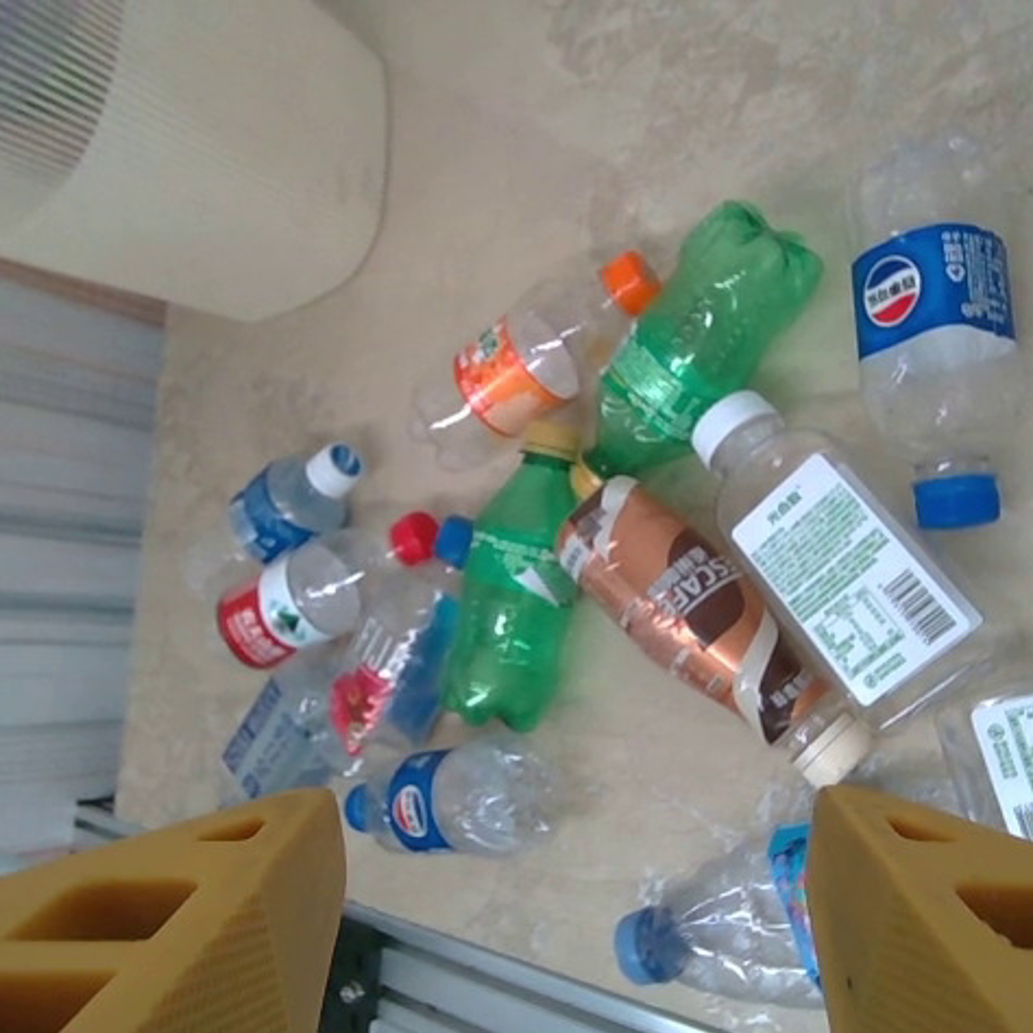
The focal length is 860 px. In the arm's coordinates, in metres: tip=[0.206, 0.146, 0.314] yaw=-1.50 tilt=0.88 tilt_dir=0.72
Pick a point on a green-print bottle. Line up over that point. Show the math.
Green-print bottle: at (519, 593)
Where the gripper would land: (1020, 730)
Error right in the picture ≈ -0.220 m
Error up in the picture ≈ 0.060 m
Picture right, in the arm's axes = (cos(yaw), sin(yaw)) = (cos(-1.50), sin(-1.50)) = (0.071, -0.997)
Picture up, in the arm's axes = (-sin(yaw), cos(yaw)) = (0.997, 0.071)
Move = error right × picture right + error up × picture up = -0.220 × (0.071, -0.997) + 0.060 × (0.997, 0.071) = (0.044, 0.224) m
New position = tip + move = (0.206, 0.146) + (0.044, 0.224) = (0.250, 0.370) m
Length of the move = √(0.044² + 0.224²) = 0.228 m
Already lined up (within 0.02 m)? 0.228 ≥ 0.02, so no
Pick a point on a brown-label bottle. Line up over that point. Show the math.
Brown-label bottle: at (659, 578)
Where the gripper would land: (1020, 730)
Error right in the picture ≈ -0.136 m
Error up in the picture ≈ 0.062 m
Picture right, in the arm's axes = (cos(yaw), sin(yaw)) = (cos(-1.50), sin(-1.50)) = (0.071, -0.997)
Picture up, in the arm's axes = (-sin(yaw), cos(yaw)) = (0.997, 0.071)
Move = error right × picture right + error up × picture up = -0.136 × (0.071, -0.997) + 0.062 × (0.997, 0.071) = (0.052, 0.140) m
New position = tip + move = (0.206, 0.146) + (0.052, 0.140) = (0.258, 0.286) m
Length of the move = √(0.052² + 0.140²) = 0.149 m
Already lined up (within 0.02 m)? 0.149 ≥ 0.02, so no
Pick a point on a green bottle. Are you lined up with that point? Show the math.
Green bottle: at (746, 277)
Where the gripper would land: (1020, 730)
Error right in the picture ≈ -0.089 m
Error up in the picture ≈ 0.189 m
Picture right, in the arm's axes = (cos(yaw), sin(yaw)) = (cos(-1.50), sin(-1.50)) = (0.071, -0.997)
Picture up, in the arm's axes = (-sin(yaw), cos(yaw)) = (0.997, 0.071)
Move = error right × picture right + error up × picture up = -0.089 × (0.071, -0.997) + 0.189 × (0.997, 0.071) = (0.182, 0.102) m
New position = tip + move = (0.206, 0.146) + (0.182, 0.102) = (0.388, 0.248) m
Length of the move = √(0.182² + 0.102²) = 0.209 m
Lined up (within 0.02 m)? 0.209 ≥ 0.02, so no
